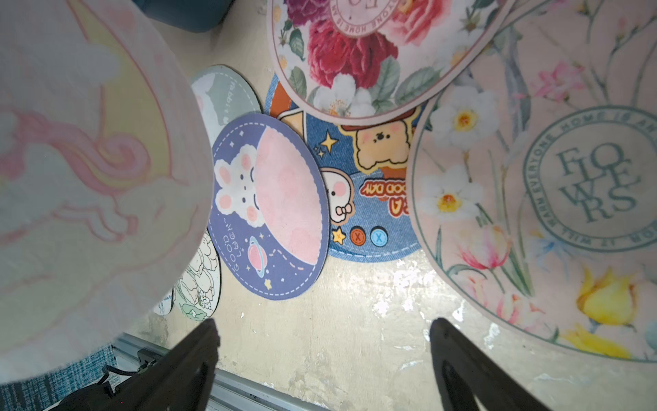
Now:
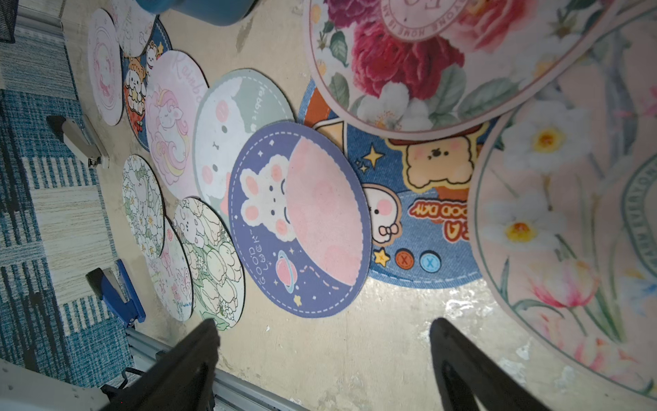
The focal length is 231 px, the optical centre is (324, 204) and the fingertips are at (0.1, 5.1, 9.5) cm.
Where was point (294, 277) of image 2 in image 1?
[264, 261]
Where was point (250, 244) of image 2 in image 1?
[224, 232]
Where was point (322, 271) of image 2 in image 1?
[289, 253]
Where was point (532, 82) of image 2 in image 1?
[450, 70]
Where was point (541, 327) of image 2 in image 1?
[470, 289]
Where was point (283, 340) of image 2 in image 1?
[256, 325]
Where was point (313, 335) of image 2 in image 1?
[283, 317]
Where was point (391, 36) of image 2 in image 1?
[339, 32]
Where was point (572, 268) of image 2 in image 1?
[490, 232]
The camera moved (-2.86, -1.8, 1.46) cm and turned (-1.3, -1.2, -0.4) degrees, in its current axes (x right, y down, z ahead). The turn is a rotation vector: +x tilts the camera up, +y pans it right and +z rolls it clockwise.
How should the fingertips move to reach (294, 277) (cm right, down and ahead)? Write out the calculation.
Same point in image 1: (264, 261)
Lens distortion: small
Without the rotation = (264, 261) rotated by (1.3, 1.2, 0.4) degrees = (269, 255)
Disparity in x = 269 - 294 = -25 px
Pixels from centre = 269 - 324 = -55 px
Depth = (focal length * move right - pixels from centre * move ahead) / disparity = (231 * (-2.86) - (-55) * 1.46) / (-25) = (-660.66 - (-80.3)) / (-25) = -580.36 / (-25) = 23.2 cm
Right of the camera ~ -3.0 cm
Down from the camera ~ 6.8 cm
From the fingertips = (right, down, depth) - fingertips = (-3.0, 6.8, 23.2) - (0.1, 5.1, 9.5) = (-3.1, 1.7, 13.7) cm
Between the fingers? no
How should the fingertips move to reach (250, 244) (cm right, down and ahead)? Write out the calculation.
Same point in image 1: (224, 232)
Lens distortion: small
Without the rotation = (224, 232) rotated by (1.3, 1.2, 0.4) degrees = (230, 226)
Disparity in x = 230 - 250 = -20 px
Pixels from centre = 230 - 324 = -94 px
Depth = (focal length * move right - pixels from centre * move ahead) / disparity = (231 * (-2.86) - (-94) * 1.46) / (-20) = (-660.66 - (-137.24)) / (-20) = -523.42 / (-20) = 26.2 cm
Right of the camera ~ -8.4 cm
Down from the camera ~ 4.2 cm
From the fingertips = (right, down, depth) - fingertips = (-8.4, 4.2, 26.2) - (0.1, 5.1, 9.5) = (-8.5, -0.9, 16.7) cm
Between the fingers? no
